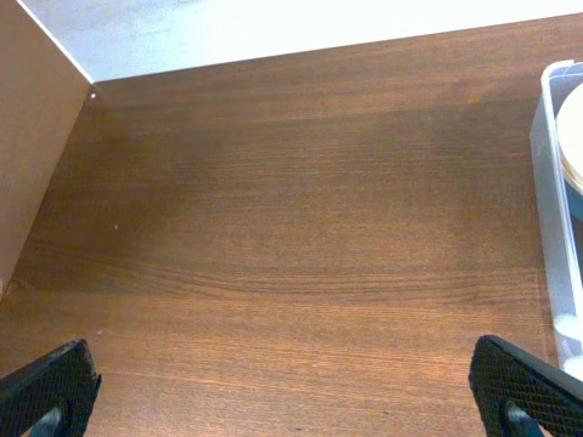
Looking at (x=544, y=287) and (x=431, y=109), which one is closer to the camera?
(x=544, y=287)

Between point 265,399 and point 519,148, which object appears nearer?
point 265,399

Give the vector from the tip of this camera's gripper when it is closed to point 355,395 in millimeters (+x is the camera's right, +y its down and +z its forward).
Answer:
(67, 148, 310)

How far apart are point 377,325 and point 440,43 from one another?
435 millimetres

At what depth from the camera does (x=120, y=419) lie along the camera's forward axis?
1.490ft

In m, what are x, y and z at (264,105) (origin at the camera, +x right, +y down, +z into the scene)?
(-0.044, -0.180, 0.626)

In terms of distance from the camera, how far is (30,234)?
62.5 centimetres

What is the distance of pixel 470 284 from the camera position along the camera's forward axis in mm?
427

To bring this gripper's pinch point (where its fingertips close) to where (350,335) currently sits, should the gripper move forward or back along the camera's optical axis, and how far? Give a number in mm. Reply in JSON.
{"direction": "forward", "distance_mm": 338}

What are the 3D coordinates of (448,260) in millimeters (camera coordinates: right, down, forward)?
(177, 47, 444)

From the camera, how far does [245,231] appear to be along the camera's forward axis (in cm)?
52.8

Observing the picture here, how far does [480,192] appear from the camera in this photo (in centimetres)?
47.1

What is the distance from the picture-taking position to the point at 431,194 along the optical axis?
486mm

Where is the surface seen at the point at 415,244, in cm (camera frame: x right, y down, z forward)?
(14.5, 3.0, 46.2)

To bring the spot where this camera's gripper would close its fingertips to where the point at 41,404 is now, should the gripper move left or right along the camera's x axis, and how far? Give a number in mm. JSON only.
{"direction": "left", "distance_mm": 46}

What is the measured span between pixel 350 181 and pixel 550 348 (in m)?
0.28

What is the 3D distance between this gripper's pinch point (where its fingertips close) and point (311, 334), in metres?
0.36

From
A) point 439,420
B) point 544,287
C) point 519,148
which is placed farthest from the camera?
point 519,148

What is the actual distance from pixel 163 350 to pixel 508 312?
0.39m

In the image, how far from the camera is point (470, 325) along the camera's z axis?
16.05 inches

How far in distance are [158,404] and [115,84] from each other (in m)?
0.59

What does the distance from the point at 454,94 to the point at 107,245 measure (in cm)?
54.1

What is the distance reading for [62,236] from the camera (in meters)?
0.61

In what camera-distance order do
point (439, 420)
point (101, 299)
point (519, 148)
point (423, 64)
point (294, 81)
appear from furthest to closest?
1. point (294, 81)
2. point (423, 64)
3. point (101, 299)
4. point (519, 148)
5. point (439, 420)

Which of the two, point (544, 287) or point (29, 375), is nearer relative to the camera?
point (29, 375)

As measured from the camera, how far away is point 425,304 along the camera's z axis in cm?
42.9

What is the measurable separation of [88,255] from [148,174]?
15.2 cm
